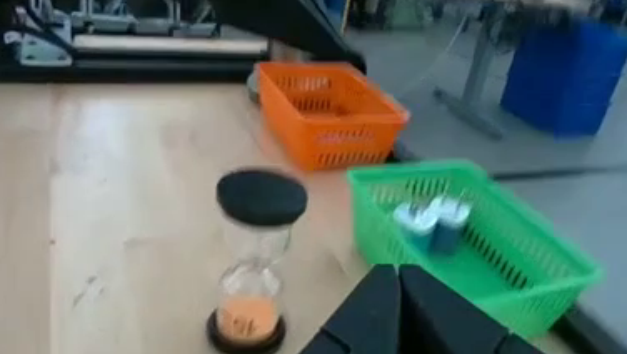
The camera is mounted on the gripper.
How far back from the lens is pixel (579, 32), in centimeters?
311.3 cm.
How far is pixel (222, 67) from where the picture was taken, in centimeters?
71.4 cm.
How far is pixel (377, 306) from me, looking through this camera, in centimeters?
8.2 cm.
